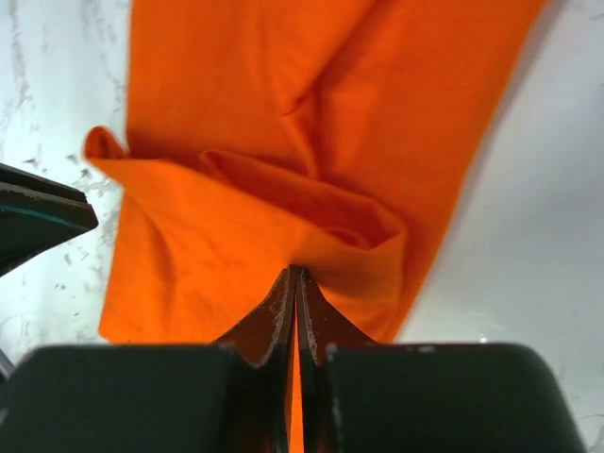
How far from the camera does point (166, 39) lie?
176 mm

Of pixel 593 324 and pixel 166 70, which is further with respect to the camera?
pixel 166 70

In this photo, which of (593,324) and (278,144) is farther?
(278,144)

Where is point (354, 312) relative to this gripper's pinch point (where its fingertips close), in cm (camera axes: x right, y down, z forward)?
(2.5, 1.6, 0.9)

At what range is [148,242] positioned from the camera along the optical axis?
223 millimetres

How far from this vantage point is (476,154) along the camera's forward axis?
132mm

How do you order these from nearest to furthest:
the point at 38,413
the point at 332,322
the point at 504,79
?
the point at 38,413
the point at 332,322
the point at 504,79

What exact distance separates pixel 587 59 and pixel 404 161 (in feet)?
0.20

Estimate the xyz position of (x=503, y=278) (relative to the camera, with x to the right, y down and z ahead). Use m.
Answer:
(0.077, 0.019, 0.138)

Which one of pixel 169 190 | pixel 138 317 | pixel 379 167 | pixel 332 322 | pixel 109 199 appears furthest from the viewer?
pixel 109 199

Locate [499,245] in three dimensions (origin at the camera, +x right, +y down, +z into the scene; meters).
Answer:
(0.074, 0.007, 0.136)

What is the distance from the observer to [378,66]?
0.14 metres

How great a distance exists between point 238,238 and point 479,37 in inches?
4.82

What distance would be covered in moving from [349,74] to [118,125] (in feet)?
0.55

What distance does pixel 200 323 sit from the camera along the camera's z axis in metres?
0.21

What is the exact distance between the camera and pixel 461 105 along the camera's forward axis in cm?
12.8

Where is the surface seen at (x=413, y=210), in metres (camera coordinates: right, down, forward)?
(0.044, -0.006, 0.142)

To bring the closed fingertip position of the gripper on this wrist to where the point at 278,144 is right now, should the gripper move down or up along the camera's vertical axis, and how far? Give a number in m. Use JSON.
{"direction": "up", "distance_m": 0.057}

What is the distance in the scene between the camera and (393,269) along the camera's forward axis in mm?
143

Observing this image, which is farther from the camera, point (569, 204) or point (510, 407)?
point (569, 204)

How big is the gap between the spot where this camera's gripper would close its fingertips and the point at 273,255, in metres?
0.02

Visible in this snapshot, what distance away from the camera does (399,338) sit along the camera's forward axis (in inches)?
6.49

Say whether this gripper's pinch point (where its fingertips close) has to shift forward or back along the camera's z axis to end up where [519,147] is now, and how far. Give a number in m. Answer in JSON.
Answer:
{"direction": "back", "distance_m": 0.022}

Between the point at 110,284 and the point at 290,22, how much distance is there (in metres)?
0.20

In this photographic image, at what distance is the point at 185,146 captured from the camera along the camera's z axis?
0.610 ft

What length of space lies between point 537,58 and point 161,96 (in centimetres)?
16.2

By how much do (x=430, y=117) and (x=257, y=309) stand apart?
0.302 feet
